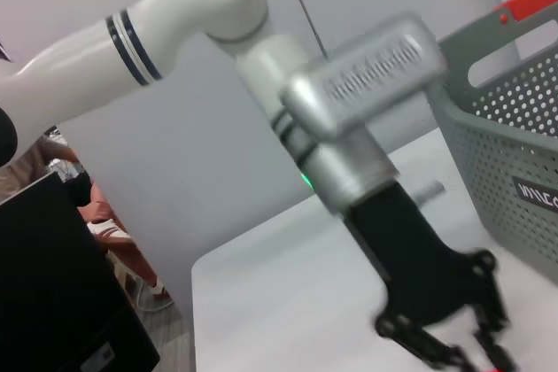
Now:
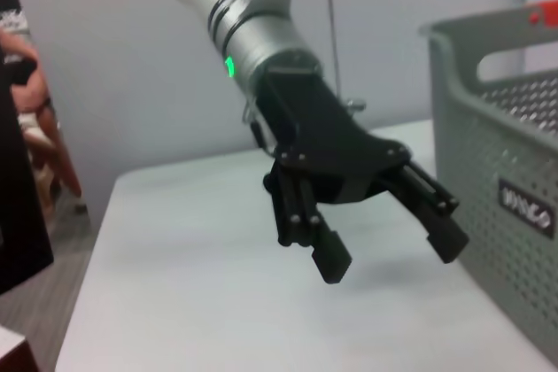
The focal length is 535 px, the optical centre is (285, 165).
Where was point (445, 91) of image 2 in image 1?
[442, 116]
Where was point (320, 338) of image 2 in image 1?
[410, 356]
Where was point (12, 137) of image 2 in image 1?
[96, 261]
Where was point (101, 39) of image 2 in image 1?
[142, 153]
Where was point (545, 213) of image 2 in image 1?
[555, 198]
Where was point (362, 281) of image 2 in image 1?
hidden
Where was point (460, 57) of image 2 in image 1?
[447, 77]
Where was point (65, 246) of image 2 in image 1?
[157, 337]
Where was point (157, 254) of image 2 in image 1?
[249, 324]
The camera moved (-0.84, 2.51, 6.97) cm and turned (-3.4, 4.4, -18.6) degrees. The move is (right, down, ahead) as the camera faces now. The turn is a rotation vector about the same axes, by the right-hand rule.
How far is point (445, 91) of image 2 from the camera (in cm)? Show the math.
In image 1: (442, 116)
Lens distortion: small
Without the rotation = (442, 116) rotated by (3.4, -4.4, 18.6) degrees = (412, 131)
Shift in y = 131 - 91 = 40 px
Pixels from centre = 131 - 165 = -34 px
Depth = (focal length * move down - pixels from centre * move ahead) / shift = (535 * 2.51 - (-34) * 6.97) / 40 = (1342.85 - (-236.98)) / 40 = 1579.83 / 40 = 39.5 cm
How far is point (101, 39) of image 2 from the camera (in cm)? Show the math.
In image 1: (142, 153)
Lens distortion: small
Without the rotation = (142, 153) rotated by (3.4, -4.4, 18.6) degrees = (114, 68)
Shift in y = 68 - 39 = 29 px
Pixels from centre = 68 - 165 = -97 px
Depth = (focal length * move down - pixels from centre * move ahead) / shift = (535 * 2.51 - (-97) * 6.97) / 29 = (1342.85 - (-676.09)) / 29 = 2018.94 / 29 = 69.6 cm
